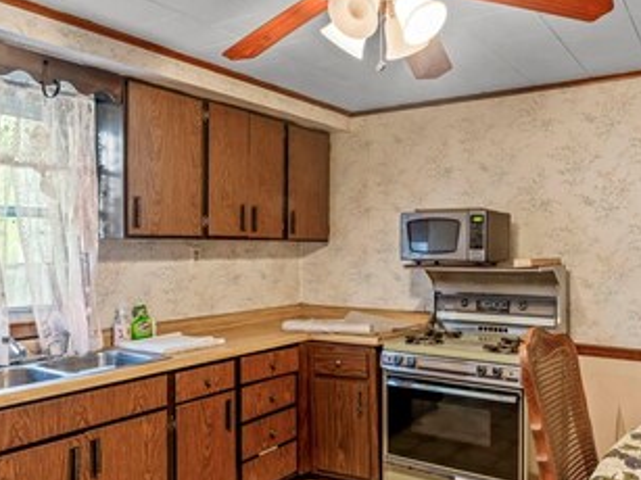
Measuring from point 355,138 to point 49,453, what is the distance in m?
2.68

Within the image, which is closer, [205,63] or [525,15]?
[525,15]

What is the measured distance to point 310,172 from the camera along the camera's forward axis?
4066 mm

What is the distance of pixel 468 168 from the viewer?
141 inches

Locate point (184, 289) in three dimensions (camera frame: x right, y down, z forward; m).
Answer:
(-0.79, 0.29, 3.61)

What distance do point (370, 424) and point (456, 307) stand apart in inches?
34.1

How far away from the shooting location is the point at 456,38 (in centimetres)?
256

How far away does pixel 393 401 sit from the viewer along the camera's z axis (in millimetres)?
3068

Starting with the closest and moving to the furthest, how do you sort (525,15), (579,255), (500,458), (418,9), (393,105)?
(418,9), (525,15), (500,458), (579,255), (393,105)

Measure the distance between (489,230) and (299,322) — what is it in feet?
4.41

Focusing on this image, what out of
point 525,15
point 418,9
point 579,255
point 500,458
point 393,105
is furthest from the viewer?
point 393,105

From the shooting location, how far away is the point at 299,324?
12.0 feet

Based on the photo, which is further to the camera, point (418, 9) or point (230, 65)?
point (230, 65)

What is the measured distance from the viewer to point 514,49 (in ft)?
8.74

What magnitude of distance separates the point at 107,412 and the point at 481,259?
6.30 ft

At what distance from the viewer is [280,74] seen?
10.7 ft

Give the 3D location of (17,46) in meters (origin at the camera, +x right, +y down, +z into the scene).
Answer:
(-1.26, -0.82, 2.62)

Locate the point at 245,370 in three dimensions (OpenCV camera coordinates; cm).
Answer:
(-37, 68, 311)

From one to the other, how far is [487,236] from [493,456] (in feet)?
3.69

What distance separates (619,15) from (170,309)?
2.80m

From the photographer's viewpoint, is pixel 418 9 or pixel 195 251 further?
pixel 195 251

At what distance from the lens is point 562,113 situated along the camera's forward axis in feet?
10.5

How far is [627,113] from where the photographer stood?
298 centimetres
